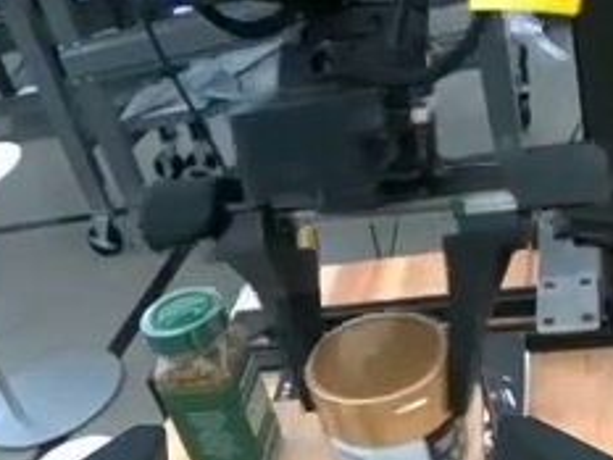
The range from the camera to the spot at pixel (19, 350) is 2.5 meters.
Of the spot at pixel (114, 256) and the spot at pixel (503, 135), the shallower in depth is the spot at pixel (503, 135).
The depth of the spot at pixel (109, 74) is 2.6 meters.
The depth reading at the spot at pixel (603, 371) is 0.7 meters.
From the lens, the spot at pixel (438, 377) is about 0.3 meters away.
